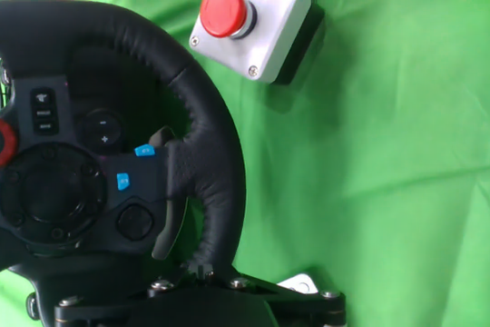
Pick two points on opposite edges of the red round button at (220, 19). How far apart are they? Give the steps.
Actual span ~ 3.2 cm
Edges: (200, 19), (246, 19)
Span in the image = 246 - 200 = 46 px
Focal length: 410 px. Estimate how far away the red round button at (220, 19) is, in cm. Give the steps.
Distance = focal length * actual span / span in the image = 410 * 3.2 / 46 = 28.5 cm
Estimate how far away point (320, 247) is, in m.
0.350
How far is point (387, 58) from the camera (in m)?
0.313
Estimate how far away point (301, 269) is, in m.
0.360
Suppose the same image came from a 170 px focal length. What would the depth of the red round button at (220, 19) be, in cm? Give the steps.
Distance = focal length * actual span / span in the image = 170 * 3.2 / 46 = 11.8 cm
